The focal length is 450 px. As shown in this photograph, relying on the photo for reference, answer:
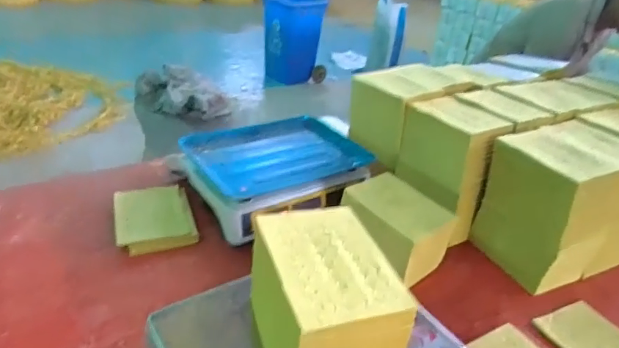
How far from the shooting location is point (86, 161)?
8.002 ft

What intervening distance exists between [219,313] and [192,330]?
3.4 cm

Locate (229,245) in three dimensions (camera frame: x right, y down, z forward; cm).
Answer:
(-13.4, 11.9, 75.6)

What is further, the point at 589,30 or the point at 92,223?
the point at 589,30

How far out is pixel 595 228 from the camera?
2.536 ft

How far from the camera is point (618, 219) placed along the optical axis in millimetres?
779

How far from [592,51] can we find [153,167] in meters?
1.492

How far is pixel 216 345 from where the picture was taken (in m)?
0.513

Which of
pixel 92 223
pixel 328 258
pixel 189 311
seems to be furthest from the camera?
pixel 92 223

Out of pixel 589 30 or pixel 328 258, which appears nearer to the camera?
pixel 328 258

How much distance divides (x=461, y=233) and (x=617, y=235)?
0.264 metres

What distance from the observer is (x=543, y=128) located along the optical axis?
817 millimetres

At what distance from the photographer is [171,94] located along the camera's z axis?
1.836 meters

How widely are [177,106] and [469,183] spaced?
1325 millimetres

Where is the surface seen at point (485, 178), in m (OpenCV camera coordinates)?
(0.309, 0.008, 0.797)

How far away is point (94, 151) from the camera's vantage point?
2449 millimetres

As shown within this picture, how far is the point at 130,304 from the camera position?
651 millimetres

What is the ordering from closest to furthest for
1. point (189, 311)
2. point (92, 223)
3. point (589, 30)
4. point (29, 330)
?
point (189, 311), point (29, 330), point (92, 223), point (589, 30)

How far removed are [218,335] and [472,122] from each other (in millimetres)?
547

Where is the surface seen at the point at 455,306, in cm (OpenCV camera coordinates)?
(22.8, 20.7, 70.9)

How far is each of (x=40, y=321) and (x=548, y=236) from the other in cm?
74.5

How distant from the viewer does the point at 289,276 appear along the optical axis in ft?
1.399

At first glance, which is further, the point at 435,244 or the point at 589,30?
the point at 589,30
